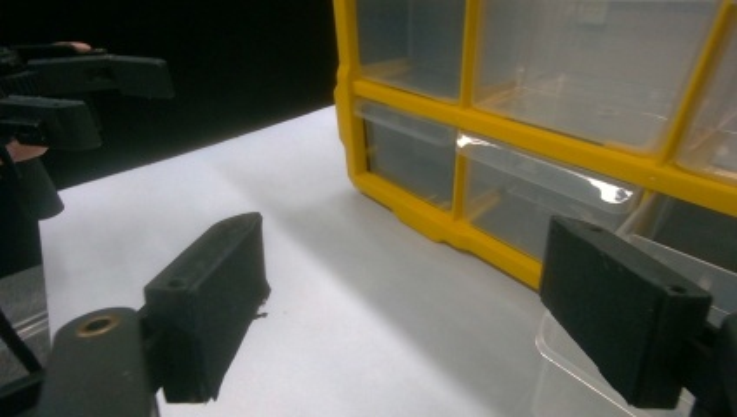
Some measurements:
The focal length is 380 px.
In camera coordinates, the spot at (230, 103) has a depth of 54.1 cm.
The spot at (590, 195) lies at roughly 20.6 cm from the camera.
Of the spot at (650, 89) and the spot at (89, 87), the camera is closer to the spot at (650, 89).
